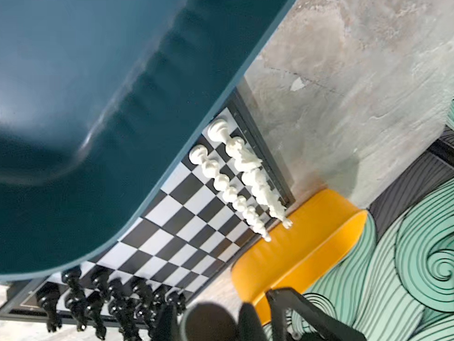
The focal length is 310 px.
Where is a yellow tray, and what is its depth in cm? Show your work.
Position in the image: (293, 239)
Endpoints: (242, 300), (353, 204)
Size in the image = sqrt((353 - 242)**2 + (300 - 204)**2) = 147 px
True size ~ 21.7 cm
Distance from the camera = focal length * true size / size in the image = 310 * 21.7 / 147 = 45.8 cm
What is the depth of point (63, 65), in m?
0.181
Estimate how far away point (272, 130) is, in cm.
34.3
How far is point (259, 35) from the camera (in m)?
0.166
